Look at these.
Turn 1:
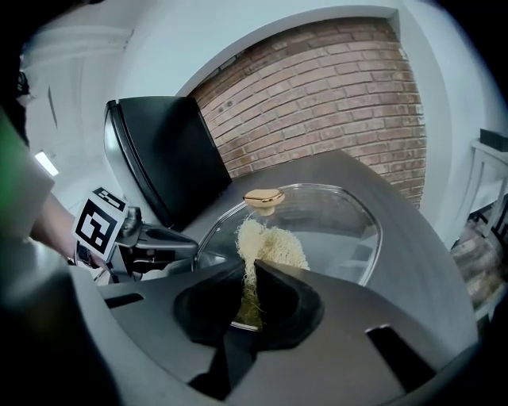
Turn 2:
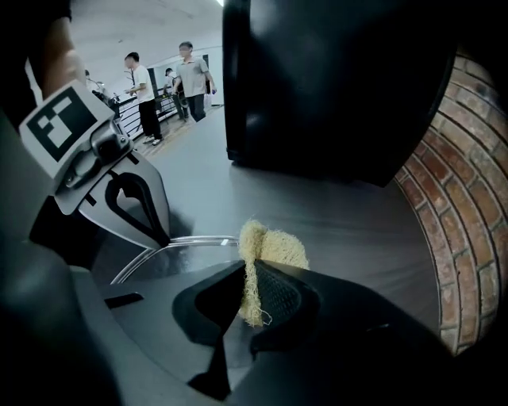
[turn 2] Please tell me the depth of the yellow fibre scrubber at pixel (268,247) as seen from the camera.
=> Around 11.3 cm.
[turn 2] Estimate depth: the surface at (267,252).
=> Maybe 11.1 cm.
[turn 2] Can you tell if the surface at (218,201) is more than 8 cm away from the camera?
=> Yes.
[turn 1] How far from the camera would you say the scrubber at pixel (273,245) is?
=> It's about 11.3 cm away.
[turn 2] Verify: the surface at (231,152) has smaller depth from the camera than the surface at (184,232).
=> No.
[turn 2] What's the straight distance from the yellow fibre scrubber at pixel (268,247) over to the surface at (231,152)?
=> Around 19.1 cm.
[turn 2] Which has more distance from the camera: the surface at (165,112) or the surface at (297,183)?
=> It would be the surface at (165,112).
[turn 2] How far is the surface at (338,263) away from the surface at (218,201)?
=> Around 20.1 cm, point to point.
